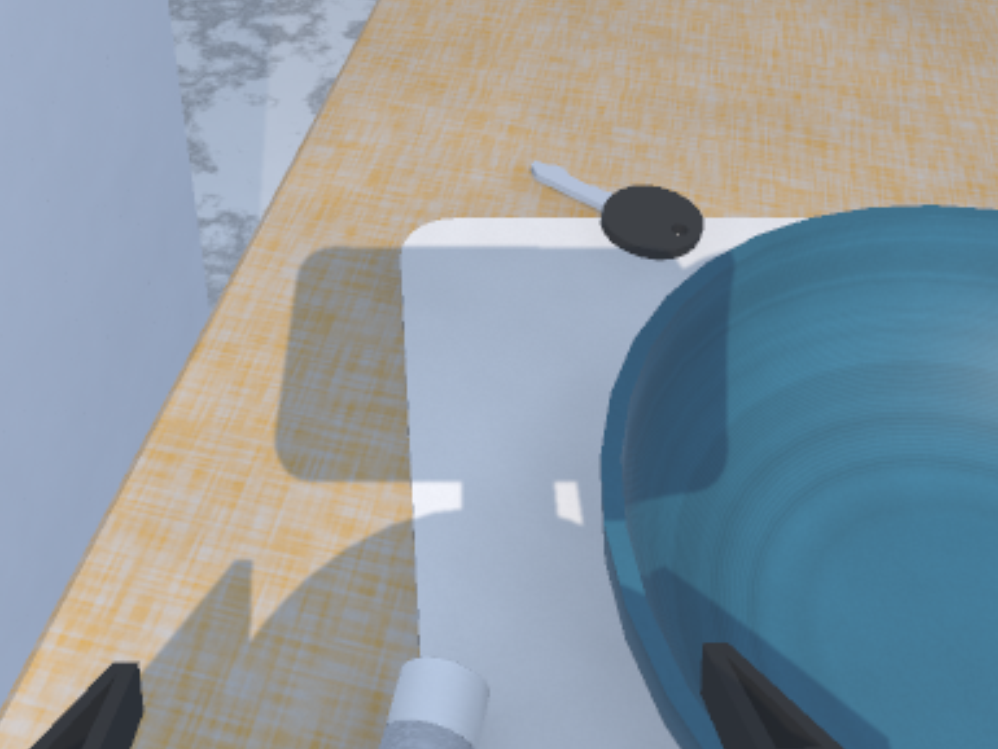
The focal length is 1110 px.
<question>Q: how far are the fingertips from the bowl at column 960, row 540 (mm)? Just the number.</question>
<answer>122</answer>
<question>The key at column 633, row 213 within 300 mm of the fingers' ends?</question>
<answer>yes</answer>
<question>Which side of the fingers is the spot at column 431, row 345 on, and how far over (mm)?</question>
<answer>right by 4</answer>
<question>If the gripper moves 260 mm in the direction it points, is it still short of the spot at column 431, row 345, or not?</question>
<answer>no</answer>
